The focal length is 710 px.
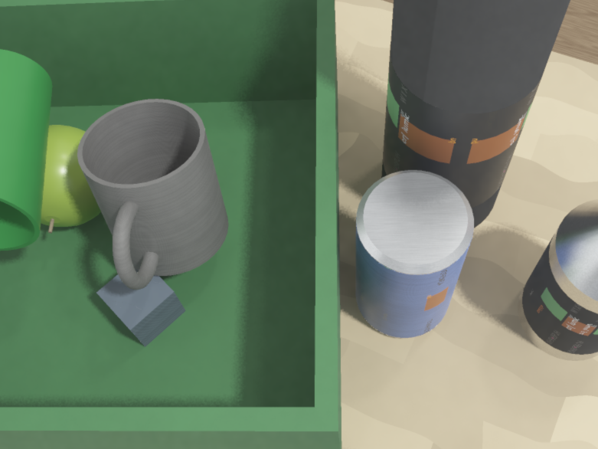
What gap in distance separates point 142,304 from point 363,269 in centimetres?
15.3

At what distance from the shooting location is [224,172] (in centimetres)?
55.8

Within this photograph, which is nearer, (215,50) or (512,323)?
(512,323)

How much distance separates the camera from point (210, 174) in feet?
1.471

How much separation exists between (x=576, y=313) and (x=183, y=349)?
0.849 feet

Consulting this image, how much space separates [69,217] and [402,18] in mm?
280

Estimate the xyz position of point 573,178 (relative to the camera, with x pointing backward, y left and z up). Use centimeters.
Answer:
(-53.8, -20.9, 3.5)

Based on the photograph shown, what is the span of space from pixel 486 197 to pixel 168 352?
245 mm

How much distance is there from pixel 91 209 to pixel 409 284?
0.795 ft

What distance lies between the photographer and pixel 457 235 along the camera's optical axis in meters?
0.390

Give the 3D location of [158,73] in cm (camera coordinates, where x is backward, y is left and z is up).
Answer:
(-55.7, 11.1, 11.9)

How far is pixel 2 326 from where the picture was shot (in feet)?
1.681

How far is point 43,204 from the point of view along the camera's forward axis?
491 millimetres

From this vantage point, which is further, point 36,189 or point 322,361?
point 36,189

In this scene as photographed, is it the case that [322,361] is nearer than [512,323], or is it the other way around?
[322,361]

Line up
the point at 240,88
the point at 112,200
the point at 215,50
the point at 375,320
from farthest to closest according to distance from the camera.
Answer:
the point at 240,88, the point at 215,50, the point at 375,320, the point at 112,200

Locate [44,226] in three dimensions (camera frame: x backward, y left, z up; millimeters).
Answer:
(-548, 196, -1)

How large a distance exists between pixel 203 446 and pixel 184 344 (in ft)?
0.371

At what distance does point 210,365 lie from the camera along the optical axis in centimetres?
48.9

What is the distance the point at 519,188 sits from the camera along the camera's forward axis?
1.763 feet

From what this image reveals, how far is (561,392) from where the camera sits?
46.7cm

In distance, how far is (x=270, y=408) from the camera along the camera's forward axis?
1.169ft

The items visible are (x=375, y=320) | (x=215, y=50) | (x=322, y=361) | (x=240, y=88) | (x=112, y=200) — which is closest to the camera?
(x=322, y=361)
